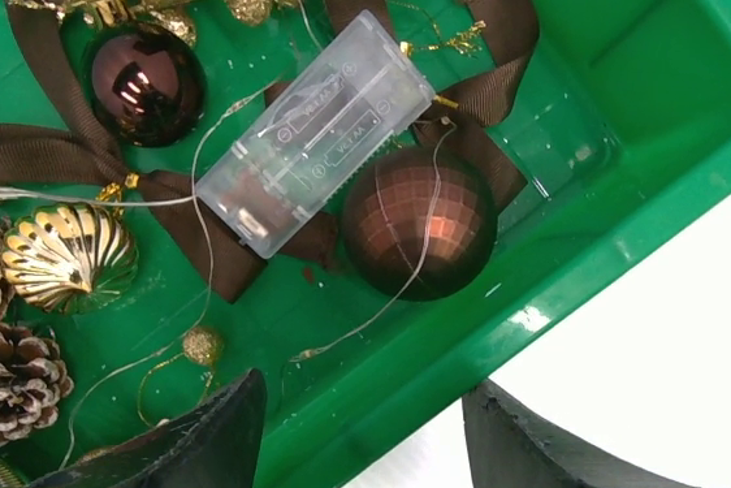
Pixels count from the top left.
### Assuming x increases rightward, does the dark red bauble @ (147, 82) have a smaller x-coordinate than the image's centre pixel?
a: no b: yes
b

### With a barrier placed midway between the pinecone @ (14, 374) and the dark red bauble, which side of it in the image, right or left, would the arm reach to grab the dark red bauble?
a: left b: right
b

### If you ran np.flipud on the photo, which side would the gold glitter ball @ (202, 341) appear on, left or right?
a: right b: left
b

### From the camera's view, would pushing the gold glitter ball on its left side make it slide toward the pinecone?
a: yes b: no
b

